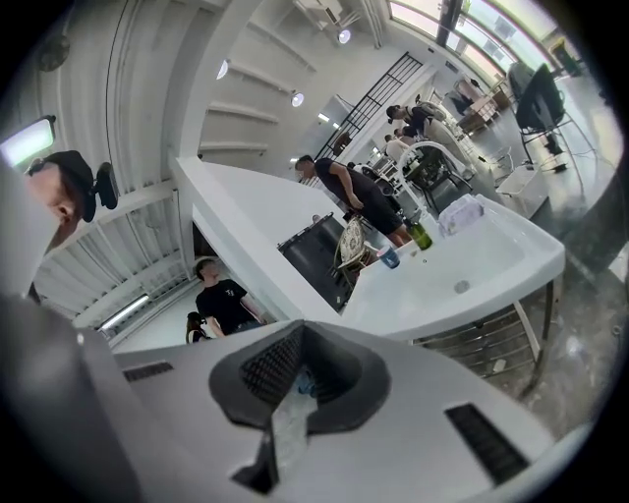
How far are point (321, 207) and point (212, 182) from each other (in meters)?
2.872

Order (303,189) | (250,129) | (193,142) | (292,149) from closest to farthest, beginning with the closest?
(193,142)
(303,189)
(250,129)
(292,149)

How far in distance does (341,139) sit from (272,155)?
3.239m

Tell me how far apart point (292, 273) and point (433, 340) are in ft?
3.476

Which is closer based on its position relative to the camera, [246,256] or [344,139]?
[246,256]

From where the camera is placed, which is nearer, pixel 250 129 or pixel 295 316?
pixel 295 316

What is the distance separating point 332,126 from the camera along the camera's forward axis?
526.5 centimetres

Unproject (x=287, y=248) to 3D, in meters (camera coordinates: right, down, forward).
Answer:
(-0.220, -0.038, 1.579)

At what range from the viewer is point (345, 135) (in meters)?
5.050

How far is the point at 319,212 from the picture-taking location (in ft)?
11.432

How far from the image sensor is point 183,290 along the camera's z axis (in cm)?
319.5

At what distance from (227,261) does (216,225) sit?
870 mm

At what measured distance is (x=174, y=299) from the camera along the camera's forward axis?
3.002m

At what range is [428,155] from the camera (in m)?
1.354

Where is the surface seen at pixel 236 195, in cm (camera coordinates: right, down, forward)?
(-124.9, -99.0, 236.6)

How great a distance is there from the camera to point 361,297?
615mm

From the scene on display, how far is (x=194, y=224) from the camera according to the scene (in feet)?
7.091

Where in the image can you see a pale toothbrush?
(373, 248)
